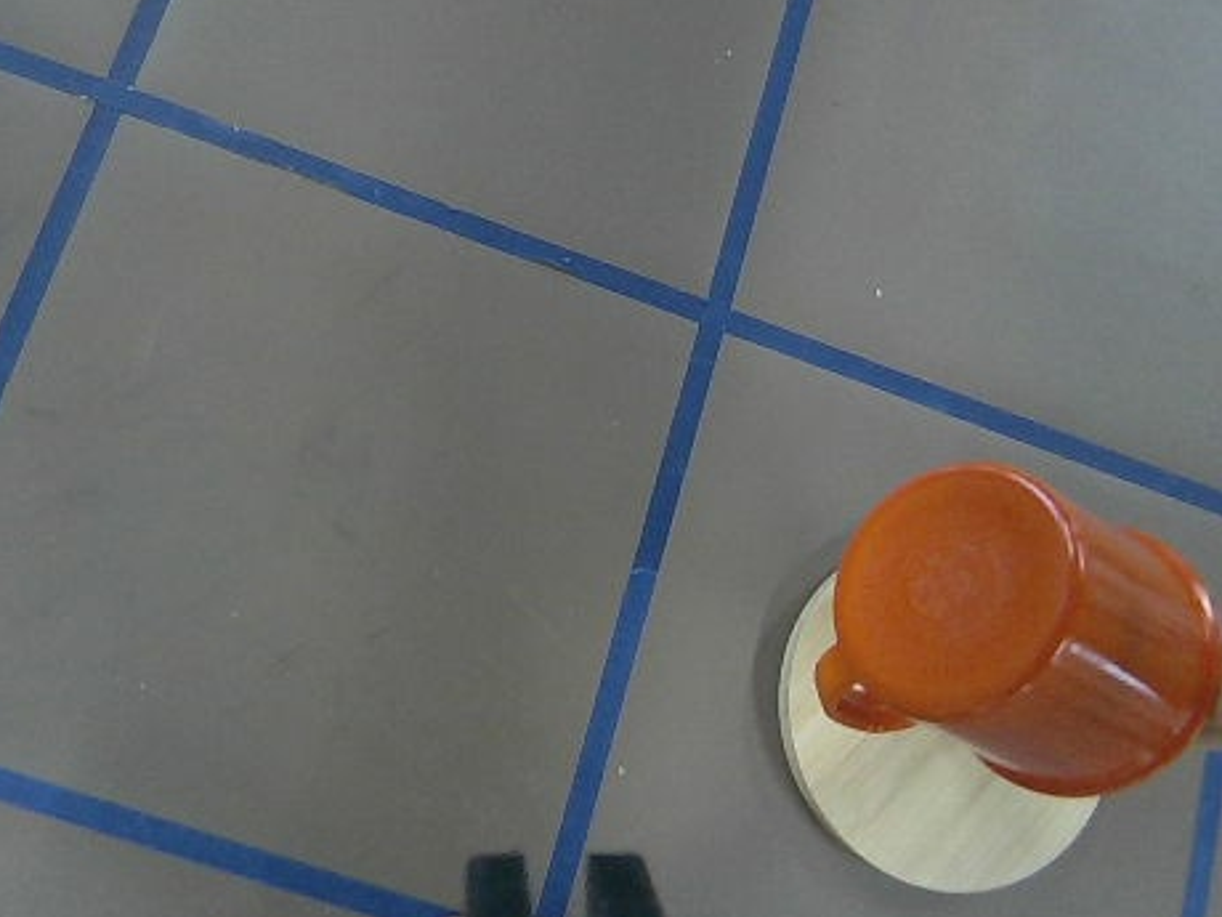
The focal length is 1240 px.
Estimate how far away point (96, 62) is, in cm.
45.1
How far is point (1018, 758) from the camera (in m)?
0.313
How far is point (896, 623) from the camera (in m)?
0.308
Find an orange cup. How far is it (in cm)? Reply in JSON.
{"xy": [1047, 633], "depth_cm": 27.9}
